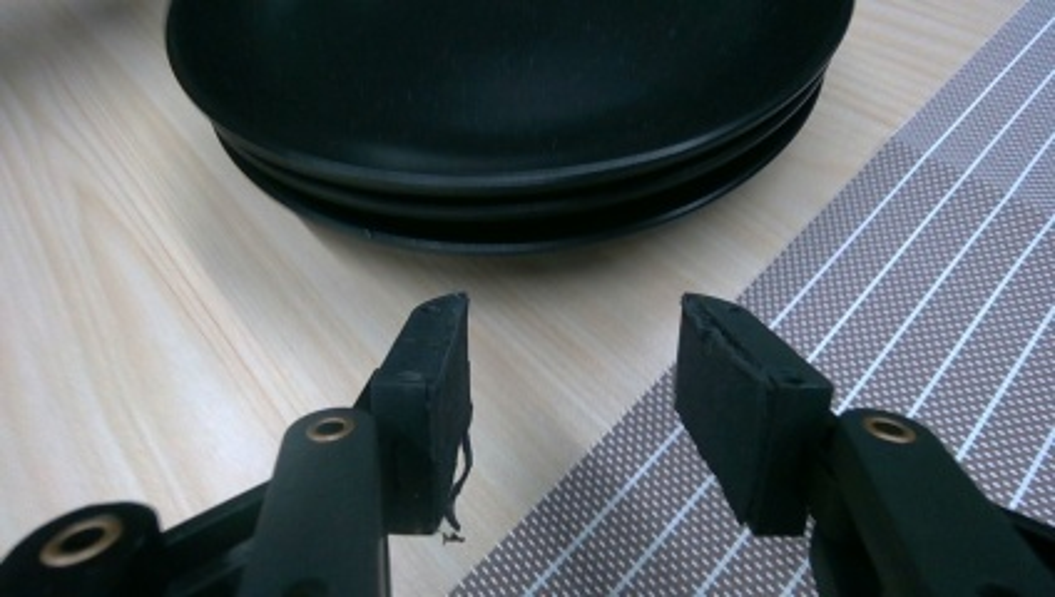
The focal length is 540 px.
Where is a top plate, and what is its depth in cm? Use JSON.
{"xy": [409, 95], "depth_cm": 18.5}
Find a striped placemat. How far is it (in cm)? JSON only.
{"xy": [906, 292], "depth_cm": 15.3}
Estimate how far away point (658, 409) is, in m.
0.139
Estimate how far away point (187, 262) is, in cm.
17.5
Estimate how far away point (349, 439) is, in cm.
6.5
